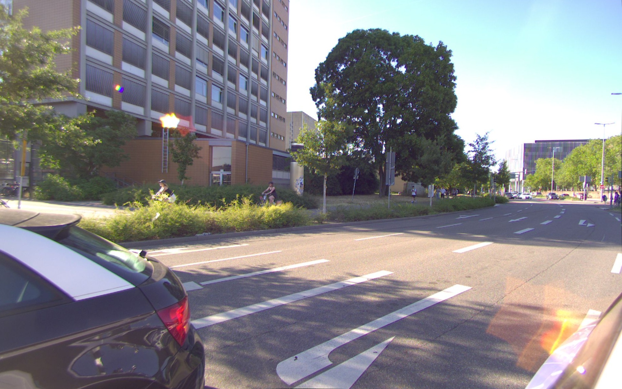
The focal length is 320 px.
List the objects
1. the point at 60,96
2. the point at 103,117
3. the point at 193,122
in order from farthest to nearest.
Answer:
the point at 193,122, the point at 103,117, the point at 60,96

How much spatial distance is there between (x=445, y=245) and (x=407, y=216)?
9.62 m

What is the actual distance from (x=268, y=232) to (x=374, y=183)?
36870mm

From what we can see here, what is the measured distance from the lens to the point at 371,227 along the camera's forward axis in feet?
44.9

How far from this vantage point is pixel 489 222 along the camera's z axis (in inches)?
635

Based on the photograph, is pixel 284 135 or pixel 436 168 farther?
pixel 284 135

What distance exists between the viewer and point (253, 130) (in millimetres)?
53650

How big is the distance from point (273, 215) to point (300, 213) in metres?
1.54

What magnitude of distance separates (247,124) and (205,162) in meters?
25.8

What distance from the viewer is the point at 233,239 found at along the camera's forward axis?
982cm

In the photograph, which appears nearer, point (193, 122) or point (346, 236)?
point (346, 236)

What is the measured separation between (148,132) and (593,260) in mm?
34785

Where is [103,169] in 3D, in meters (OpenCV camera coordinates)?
(-18.65, -1.91, 29.55)

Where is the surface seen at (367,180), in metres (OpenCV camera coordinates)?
(9.10, -1.51, 48.00)

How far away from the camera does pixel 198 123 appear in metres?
40.5

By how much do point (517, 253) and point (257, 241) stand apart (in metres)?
6.89

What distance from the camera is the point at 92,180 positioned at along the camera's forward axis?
76.9ft

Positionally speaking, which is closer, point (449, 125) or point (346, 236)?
point (346, 236)

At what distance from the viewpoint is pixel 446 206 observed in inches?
940

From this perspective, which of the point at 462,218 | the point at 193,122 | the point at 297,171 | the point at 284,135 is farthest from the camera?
the point at 284,135

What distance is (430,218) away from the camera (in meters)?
18.6

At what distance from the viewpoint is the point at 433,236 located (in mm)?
10867

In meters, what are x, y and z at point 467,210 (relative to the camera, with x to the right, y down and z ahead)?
(12.76, 1.51, 25.51)
